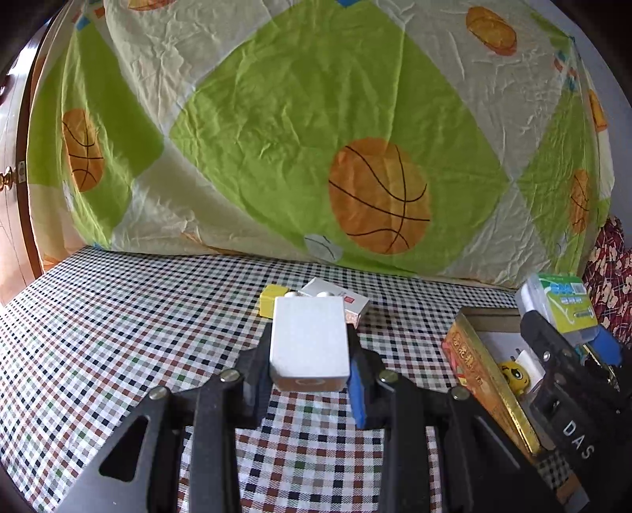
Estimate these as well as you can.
What's the distance from my viewpoint to pixel (458, 319)? 9 inches
What's the distance from my viewpoint to pixel (123, 270)? 12 inches
What's the distance from my viewpoint to pixel (136, 362)? 7 inches
What's the distance from my viewpoint to pixel (354, 220)? 13 inches
What's the distance from my viewpoint to pixel (300, 309)? 4 inches
What's the distance from my viewpoint to pixel (489, 293)? 14 inches
In this picture, how far from the camera is pixel (373, 175)? 11 inches
I'm wondering how far pixel (300, 309) is from pixel (136, 362). 7 inches
